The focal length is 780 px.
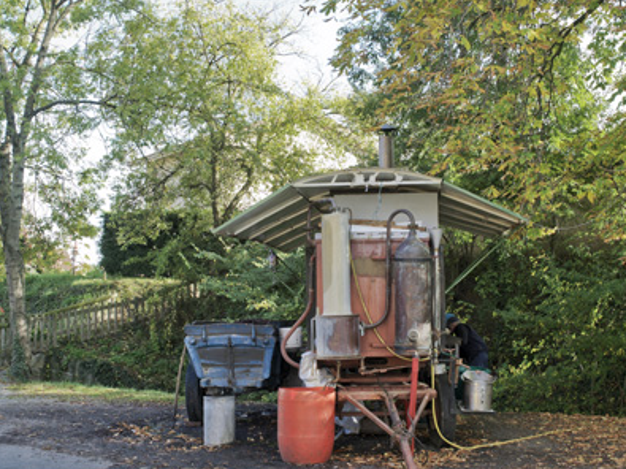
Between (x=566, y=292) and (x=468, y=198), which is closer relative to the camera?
(x=468, y=198)

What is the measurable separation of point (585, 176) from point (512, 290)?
4.21m

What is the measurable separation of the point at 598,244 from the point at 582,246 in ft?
1.25

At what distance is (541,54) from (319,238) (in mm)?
3372

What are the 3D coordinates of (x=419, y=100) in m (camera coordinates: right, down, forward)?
(1.33, -1.67, 9.69)

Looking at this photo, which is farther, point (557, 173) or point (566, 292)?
point (566, 292)

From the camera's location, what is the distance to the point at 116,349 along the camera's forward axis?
64.1ft

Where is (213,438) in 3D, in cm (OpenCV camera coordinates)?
(-107, 220, 845)

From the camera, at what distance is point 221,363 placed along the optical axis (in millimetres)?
9169

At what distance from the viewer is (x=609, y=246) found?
488 inches

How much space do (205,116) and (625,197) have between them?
1047cm

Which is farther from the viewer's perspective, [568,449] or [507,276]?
[507,276]

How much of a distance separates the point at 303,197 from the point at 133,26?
10.3m

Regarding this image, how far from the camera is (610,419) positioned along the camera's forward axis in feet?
32.1

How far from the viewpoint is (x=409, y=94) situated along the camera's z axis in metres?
9.99

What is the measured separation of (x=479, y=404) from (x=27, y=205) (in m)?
13.1

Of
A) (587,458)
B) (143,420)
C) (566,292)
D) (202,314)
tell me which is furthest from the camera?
(202,314)

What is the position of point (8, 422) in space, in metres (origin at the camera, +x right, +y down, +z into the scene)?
(-4.02, 2.49, 10.45)

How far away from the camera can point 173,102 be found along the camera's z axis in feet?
56.9

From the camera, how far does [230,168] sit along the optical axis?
19.3 meters

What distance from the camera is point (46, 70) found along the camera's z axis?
17.2 meters

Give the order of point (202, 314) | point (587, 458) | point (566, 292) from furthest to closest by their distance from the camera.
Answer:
point (202, 314), point (566, 292), point (587, 458)

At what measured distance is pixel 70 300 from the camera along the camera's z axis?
23.9 meters
